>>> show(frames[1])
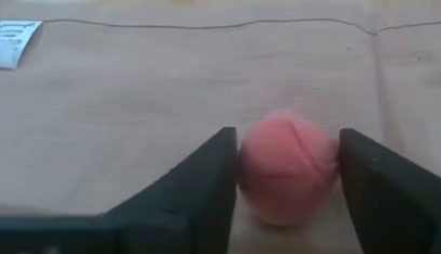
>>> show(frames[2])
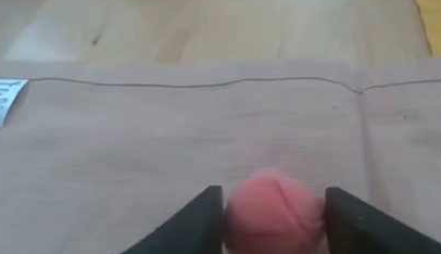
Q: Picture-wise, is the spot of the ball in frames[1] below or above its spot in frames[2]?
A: above
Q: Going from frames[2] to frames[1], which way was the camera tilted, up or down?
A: down
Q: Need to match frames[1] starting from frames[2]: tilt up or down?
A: down
